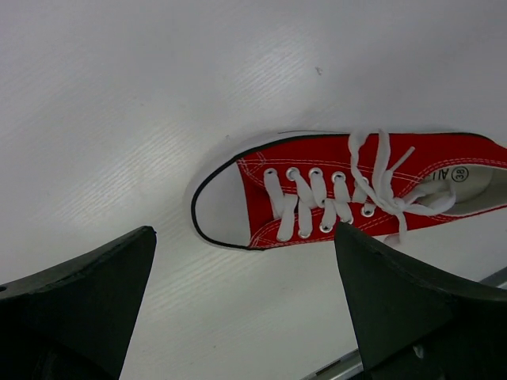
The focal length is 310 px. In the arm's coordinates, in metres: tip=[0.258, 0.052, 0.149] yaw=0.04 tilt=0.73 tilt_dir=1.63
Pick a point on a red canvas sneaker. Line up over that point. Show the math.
Red canvas sneaker: pixel (280, 191)
Spot straight below the gripper: (250, 202)
Error right in the picture ≈ 0.021 m
Error up in the picture ≈ 0.008 m
Picture right, in the arm's axes = (cos(yaw), sin(yaw)) = (cos(0.04), sin(0.04)) = (0.999, 0.040)
Picture up, in the arm's axes = (-sin(yaw), cos(yaw)) = (-0.040, 0.999)
Move = error right · picture right + error up · picture up = 0.021 · (0.999, 0.040) + 0.008 · (-0.040, 0.999) = (0.021, 0.009) m
Goal = tip + move = (0.258, 0.052) + (0.021, 0.009) = (0.279, 0.061) m
Distance to move = √(0.021² + 0.009²) = 0.023 m
Lined up before moving (within 0.02 m)? 0.023 ≥ 0.02, so no
